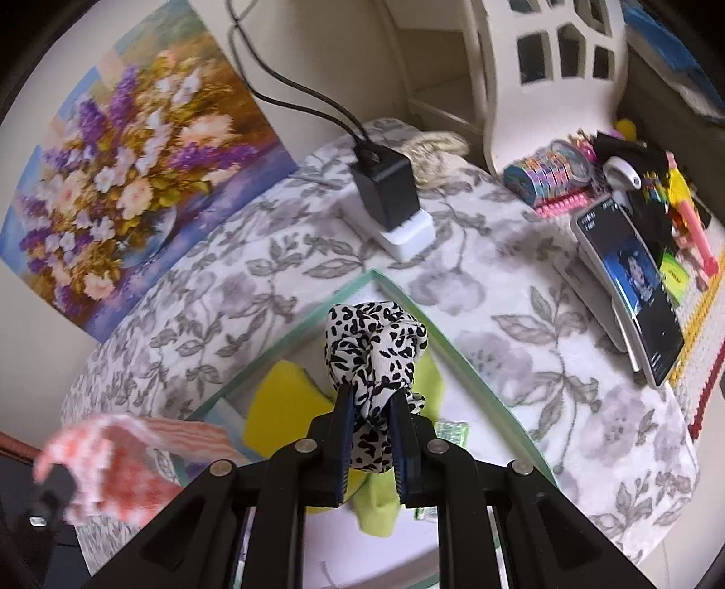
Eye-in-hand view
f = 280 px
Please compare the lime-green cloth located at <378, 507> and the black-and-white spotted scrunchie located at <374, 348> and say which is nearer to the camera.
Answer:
black-and-white spotted scrunchie
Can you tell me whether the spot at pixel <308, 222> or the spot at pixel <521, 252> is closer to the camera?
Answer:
spot at pixel <521, 252>
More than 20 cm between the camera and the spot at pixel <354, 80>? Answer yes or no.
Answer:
yes
